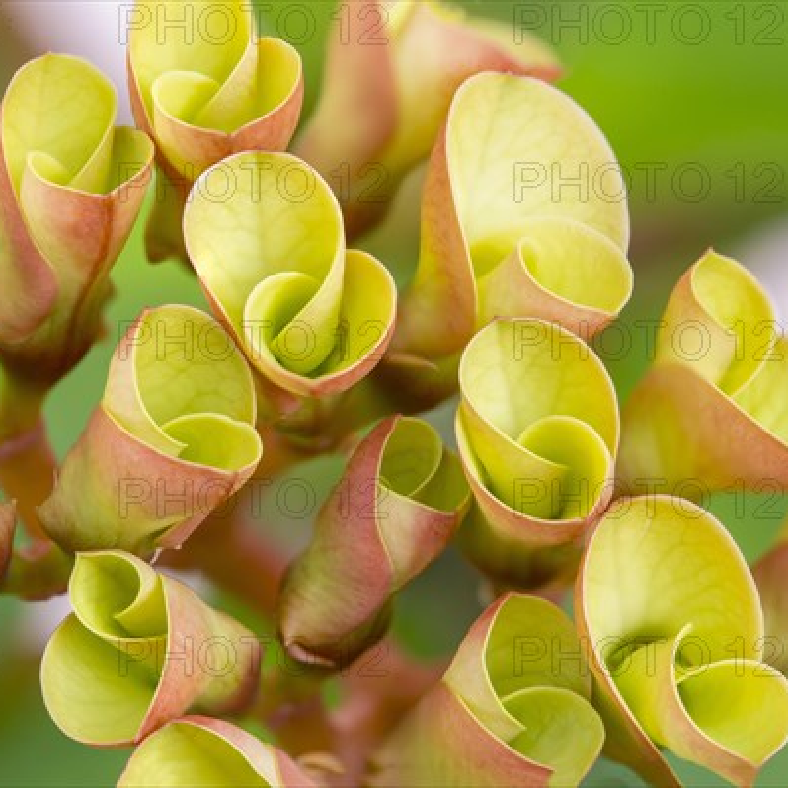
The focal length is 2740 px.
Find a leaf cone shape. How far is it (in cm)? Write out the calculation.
Pixel: (58, 214)
Edge pixels: (38, 380), (78, 60)
Span in the image = sqrt((78 - 38)^2 + (380 - 60)^2) = 322 px
Physical span ≈ 1.4 cm
Distance = focal length * physical span / span in the image = 2740 * 1.4 / 322 = 11.9 cm
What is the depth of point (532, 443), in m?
0.114
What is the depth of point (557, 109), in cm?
12.2
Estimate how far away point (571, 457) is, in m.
0.113
